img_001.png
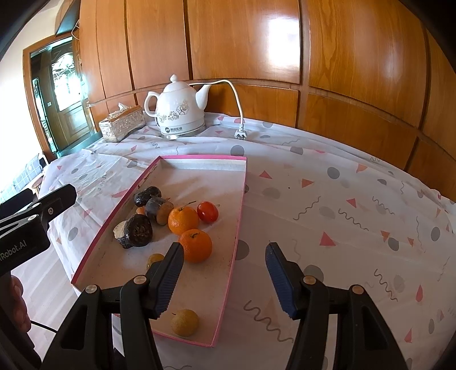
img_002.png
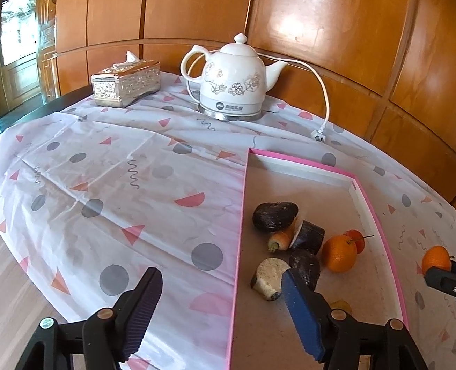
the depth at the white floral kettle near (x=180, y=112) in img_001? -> The camera sees the white floral kettle near (x=180, y=112) in img_001 at a depth of 0.44 m.
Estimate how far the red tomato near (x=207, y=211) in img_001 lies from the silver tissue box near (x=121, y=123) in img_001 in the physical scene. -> A string stretched from the silver tissue box near (x=121, y=123) in img_001 to the red tomato near (x=207, y=211) in img_001 would measure 0.57 m.
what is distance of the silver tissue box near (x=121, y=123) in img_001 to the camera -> The z-distance from the camera to the silver tissue box near (x=121, y=123) in img_001 is 0.54 m.
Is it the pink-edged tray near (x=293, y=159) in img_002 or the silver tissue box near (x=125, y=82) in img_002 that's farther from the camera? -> Out of the pink-edged tray near (x=293, y=159) in img_002 and the silver tissue box near (x=125, y=82) in img_002, the one further from the camera is the silver tissue box.
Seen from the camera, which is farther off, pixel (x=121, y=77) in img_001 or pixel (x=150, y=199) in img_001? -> Of pixel (x=121, y=77) in img_001 and pixel (x=150, y=199) in img_001, the one farther from the camera is pixel (x=121, y=77) in img_001.
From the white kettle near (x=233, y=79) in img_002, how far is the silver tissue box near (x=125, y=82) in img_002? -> The Euclidean distance from the white kettle near (x=233, y=79) in img_002 to the silver tissue box near (x=125, y=82) in img_002 measures 0.27 m.
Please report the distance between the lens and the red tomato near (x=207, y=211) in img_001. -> The red tomato near (x=207, y=211) in img_001 is at a depth of 0.23 m.
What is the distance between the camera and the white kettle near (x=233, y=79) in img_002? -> The white kettle near (x=233, y=79) in img_002 has a depth from the camera of 0.40 m.
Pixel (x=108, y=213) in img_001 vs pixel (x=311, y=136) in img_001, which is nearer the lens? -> Between pixel (x=108, y=213) in img_001 and pixel (x=311, y=136) in img_001, the one closer to the camera is pixel (x=108, y=213) in img_001.
